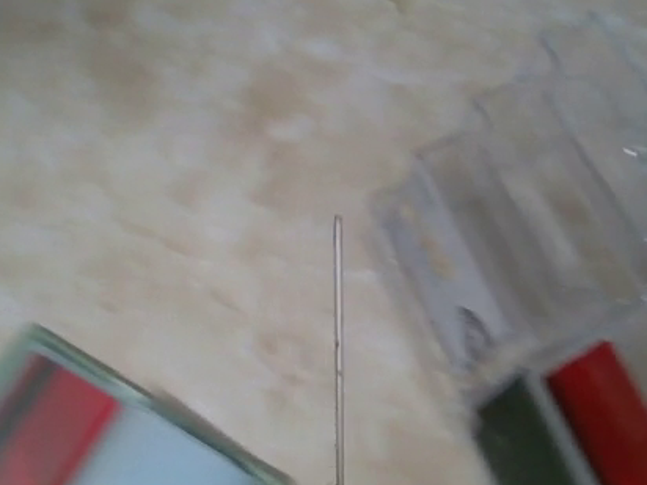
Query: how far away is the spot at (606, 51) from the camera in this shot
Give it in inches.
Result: Its depth is about 13.5in.
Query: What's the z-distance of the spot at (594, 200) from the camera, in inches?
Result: It's 12.1in away.
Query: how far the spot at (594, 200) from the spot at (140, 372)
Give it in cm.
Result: About 23.9cm, straight-line.
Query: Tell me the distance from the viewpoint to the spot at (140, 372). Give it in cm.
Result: 29.8cm or so.
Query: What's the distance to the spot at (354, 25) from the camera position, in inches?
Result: Somewhere near 14.7in.
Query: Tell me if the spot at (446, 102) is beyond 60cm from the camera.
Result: No.
